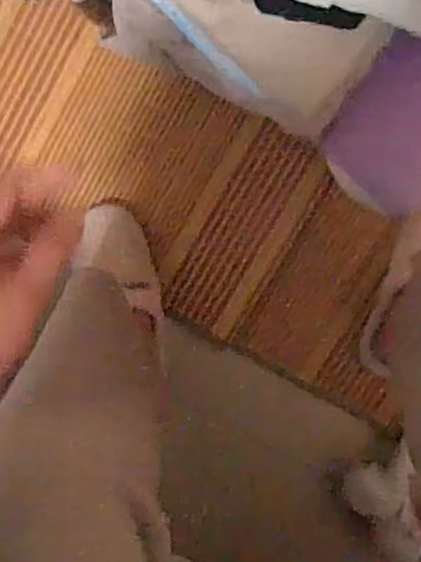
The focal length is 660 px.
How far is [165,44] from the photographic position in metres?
0.64

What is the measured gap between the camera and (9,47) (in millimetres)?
829

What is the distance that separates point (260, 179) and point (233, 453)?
377mm

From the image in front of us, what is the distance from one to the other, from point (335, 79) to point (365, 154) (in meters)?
0.08

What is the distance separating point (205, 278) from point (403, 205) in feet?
1.04

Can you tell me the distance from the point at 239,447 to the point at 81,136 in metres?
0.47

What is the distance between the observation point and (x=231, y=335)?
0.91m

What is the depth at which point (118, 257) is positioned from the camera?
0.83 metres

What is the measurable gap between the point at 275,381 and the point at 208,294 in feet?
0.52

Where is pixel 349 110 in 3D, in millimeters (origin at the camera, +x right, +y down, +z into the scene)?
(137, -169, 640)

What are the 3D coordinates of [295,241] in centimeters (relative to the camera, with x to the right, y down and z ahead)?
(11.4, -5.4, 88.0)

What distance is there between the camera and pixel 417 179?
0.64 meters

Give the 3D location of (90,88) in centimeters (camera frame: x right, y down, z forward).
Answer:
(-15.4, -24.8, 83.8)

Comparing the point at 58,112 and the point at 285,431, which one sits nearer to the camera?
the point at 58,112

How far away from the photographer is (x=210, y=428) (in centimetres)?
93.0

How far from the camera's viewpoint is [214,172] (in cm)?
86.1

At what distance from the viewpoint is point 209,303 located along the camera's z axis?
895 millimetres

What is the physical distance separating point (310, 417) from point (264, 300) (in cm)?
17.6

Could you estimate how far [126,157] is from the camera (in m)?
0.86
